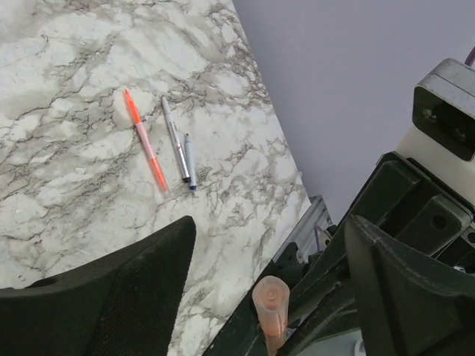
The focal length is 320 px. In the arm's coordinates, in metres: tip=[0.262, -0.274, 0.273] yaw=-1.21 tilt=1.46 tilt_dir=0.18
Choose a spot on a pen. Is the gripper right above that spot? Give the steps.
Pen: at (141, 129)
Where the gripper would land: (12, 280)
Gap right in the image ~ 0.071 m
Gap up in the image ~ 0.201 m
Image right, in the arm's axes = (cos(yaw), sin(yaw)) = (cos(-1.21), sin(-1.21)) = (0.353, -0.936)
Image up, in the arm's axes = (-sin(yaw), cos(yaw)) = (0.936, 0.353)
Move = gap right * image right + gap up * image up = 0.071 * (0.353, -0.936) + 0.201 * (0.936, 0.353) = (0.213, 0.004) m
New position = tip + move = (0.262, -0.274) + (0.213, 0.004) = (0.475, -0.270) m
Length of the move = sqrt(0.213**2 + 0.004**2) = 0.213 m
Lined up (within 0.02 m)? 0.213 >= 0.02, so no
